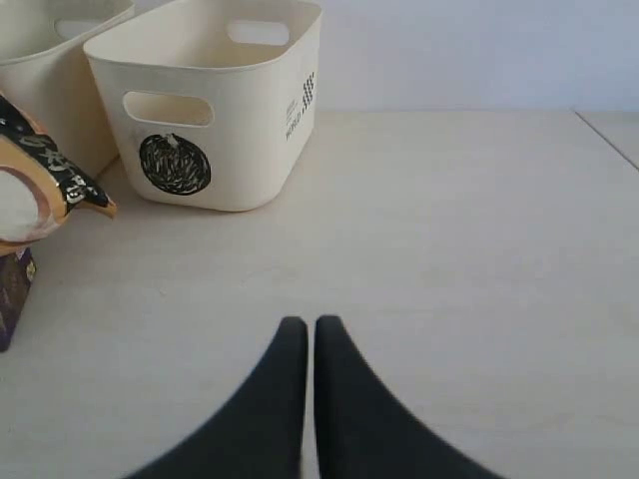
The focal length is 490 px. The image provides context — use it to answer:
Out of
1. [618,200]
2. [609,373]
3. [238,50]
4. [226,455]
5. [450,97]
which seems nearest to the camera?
[226,455]

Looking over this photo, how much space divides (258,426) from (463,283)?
34.2 cm

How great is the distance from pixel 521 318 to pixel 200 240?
26.8cm

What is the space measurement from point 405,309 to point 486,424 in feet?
0.32

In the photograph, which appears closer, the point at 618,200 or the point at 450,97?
the point at 618,200

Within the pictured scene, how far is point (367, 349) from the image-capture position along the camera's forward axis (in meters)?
0.34

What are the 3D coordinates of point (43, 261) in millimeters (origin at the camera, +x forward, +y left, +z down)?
(411, 227, 36)

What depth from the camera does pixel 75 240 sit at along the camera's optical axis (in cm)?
43.4

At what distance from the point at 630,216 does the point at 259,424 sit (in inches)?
19.59

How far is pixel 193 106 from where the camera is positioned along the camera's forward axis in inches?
21.91

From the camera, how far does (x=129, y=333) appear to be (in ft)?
1.15

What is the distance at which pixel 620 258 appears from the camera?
0.42 m

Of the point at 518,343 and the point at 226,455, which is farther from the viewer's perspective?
the point at 518,343

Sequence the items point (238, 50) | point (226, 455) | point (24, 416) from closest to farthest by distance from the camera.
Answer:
point (226, 455) < point (24, 416) < point (238, 50)

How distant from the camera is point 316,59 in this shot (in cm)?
53.2

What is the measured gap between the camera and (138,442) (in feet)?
0.93

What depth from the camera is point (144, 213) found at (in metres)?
0.47

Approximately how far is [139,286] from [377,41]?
414 mm

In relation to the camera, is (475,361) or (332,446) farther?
(475,361)

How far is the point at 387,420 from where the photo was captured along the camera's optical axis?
2.91 inches

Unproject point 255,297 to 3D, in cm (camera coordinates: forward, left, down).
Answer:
(37.7, 4.8, 6.1)

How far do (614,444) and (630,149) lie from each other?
1.346 feet

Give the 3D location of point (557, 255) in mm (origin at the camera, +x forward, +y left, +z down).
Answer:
(418, -202, 31)
